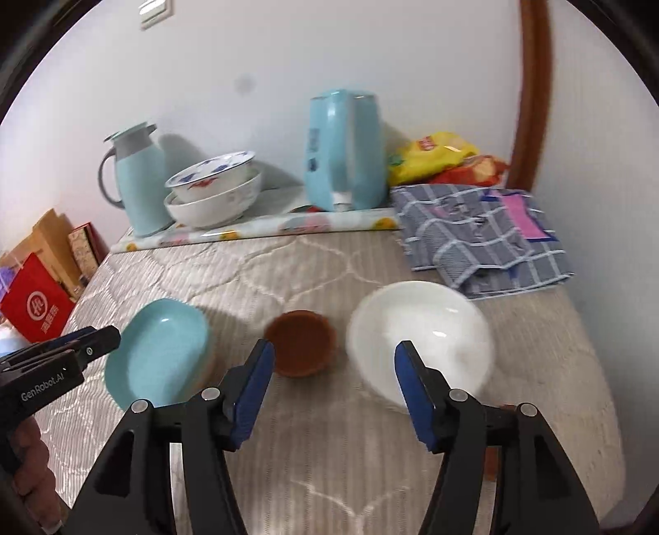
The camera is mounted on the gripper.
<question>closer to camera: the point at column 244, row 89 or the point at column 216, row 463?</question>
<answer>The point at column 216, row 463</answer>
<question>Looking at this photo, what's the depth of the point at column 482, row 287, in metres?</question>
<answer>0.285 m</answer>
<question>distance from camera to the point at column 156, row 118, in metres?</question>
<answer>0.383 m</answer>
